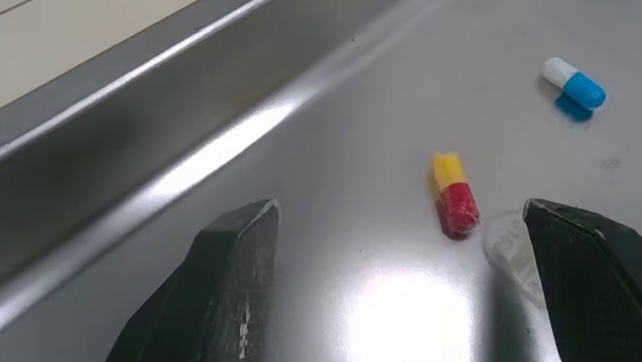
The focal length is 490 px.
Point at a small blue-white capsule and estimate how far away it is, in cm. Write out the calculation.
Location: (578, 88)
Edges: (545, 63), (602, 104)
Size in the image = √((602 − 545)² + (104 − 63)²) = 70 px
Real size ≈ 2.1 cm
Distance = focal length × real size ÷ size in the image = 490 × 2.1 ÷ 70 = 14.7 cm
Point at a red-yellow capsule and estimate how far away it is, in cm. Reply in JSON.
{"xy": [458, 212], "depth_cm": 11.7}
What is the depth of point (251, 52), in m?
0.126
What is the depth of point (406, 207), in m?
0.120
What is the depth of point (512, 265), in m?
0.113
